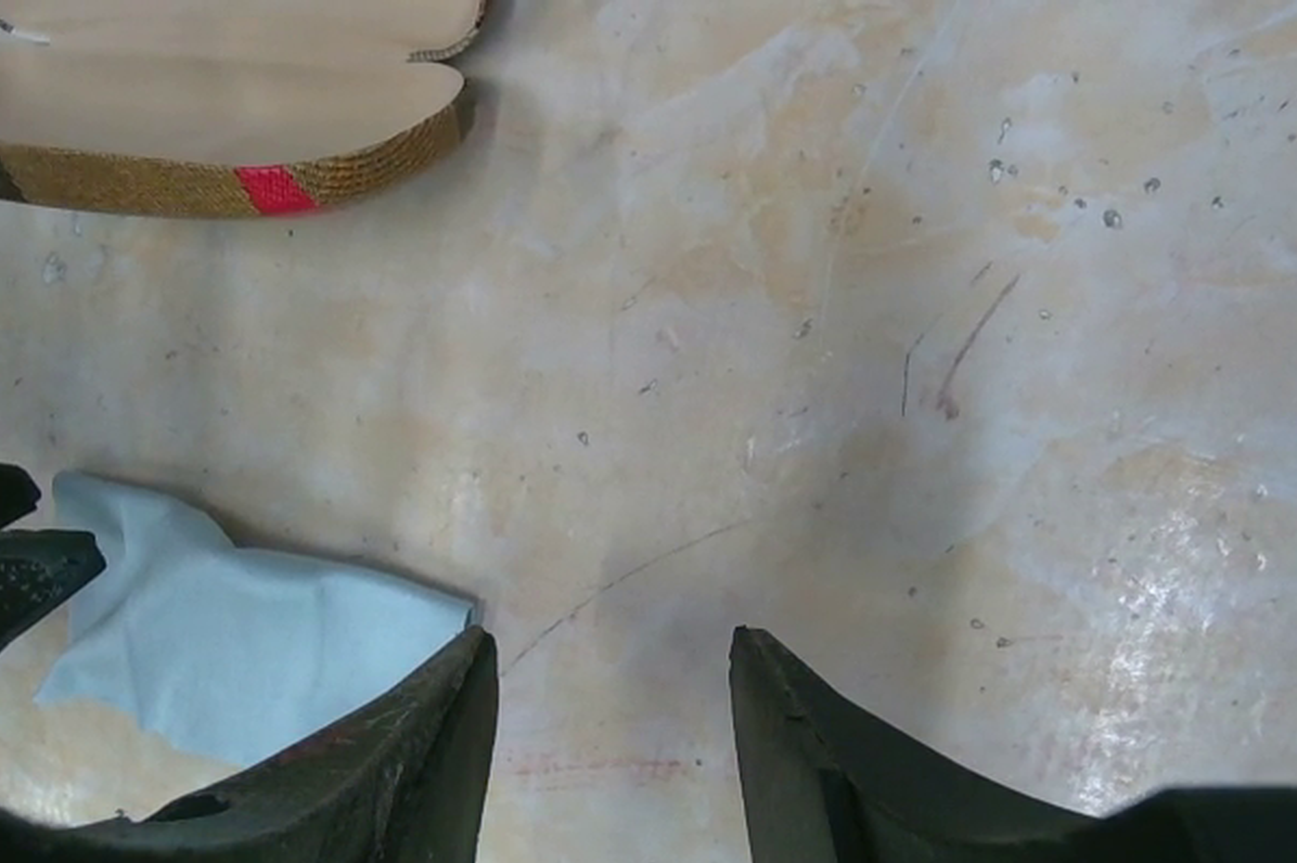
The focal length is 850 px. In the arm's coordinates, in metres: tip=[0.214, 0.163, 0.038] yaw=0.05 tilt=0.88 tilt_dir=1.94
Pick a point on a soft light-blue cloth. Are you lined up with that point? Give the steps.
Soft light-blue cloth: pixel (233, 649)
Going straight down, the gripper lands at: (671, 617)
Offset right in the picture: about -0.114 m
Offset up in the picture: about -0.015 m
Picture right, in the arm's axes = (cos(yaw), sin(yaw)) = (cos(0.05), sin(0.05)) = (0.999, 0.050)
Picture up, in the arm's axes = (-sin(yaw), cos(yaw)) = (-0.050, 0.999)
Move = offset right * picture right + offset up * picture up = -0.114 * (0.999, 0.050) + (-0.015) * (-0.050, 0.999) = (-0.113, -0.021) m
New position = tip + move = (0.214, 0.163) + (-0.113, -0.021) = (0.101, 0.142) m
Distance to move = sqrt((-0.113)^2 + (-0.021)^2) = 0.115 m
Lined up (within 0.02 m)? 0.115 >= 0.02, so no
